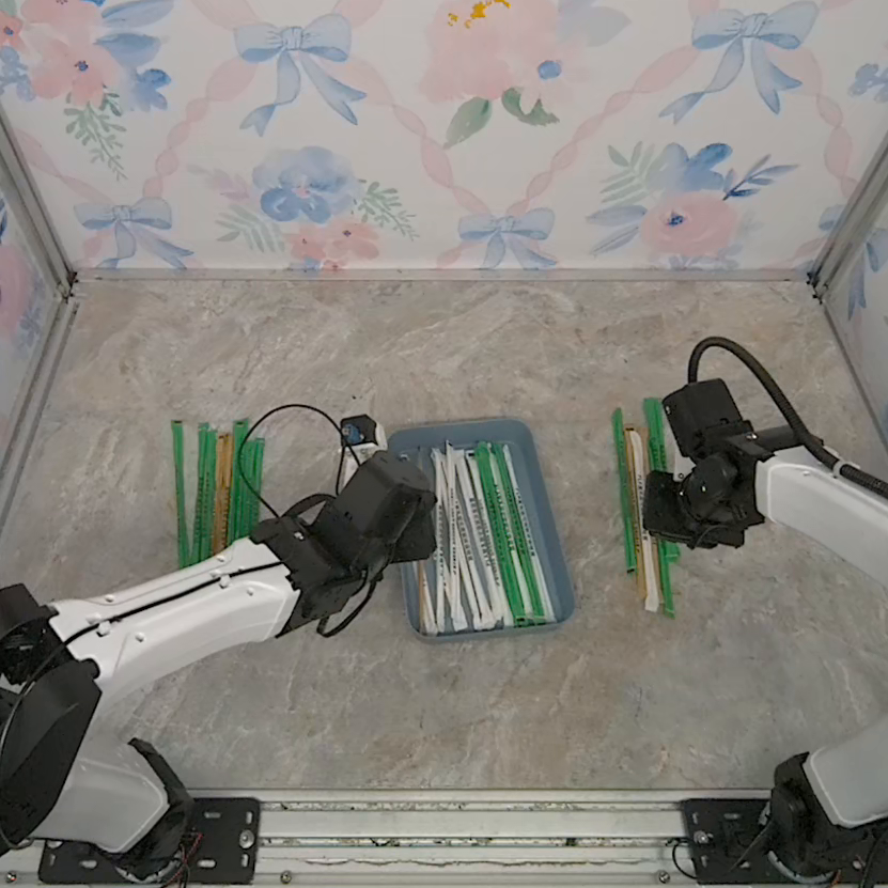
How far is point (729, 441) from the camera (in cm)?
68.7
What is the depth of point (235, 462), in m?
1.026
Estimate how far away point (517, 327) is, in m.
1.178
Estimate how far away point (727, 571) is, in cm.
93.9
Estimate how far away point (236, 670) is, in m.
0.865
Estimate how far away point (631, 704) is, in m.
0.843
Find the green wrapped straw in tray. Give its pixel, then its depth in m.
(494, 472), 1.005 m
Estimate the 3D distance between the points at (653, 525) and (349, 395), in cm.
44.1
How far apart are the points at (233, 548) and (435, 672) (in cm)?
37.2
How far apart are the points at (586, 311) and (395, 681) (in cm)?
60.9
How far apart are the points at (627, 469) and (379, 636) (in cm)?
37.8
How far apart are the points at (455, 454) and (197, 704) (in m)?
0.418
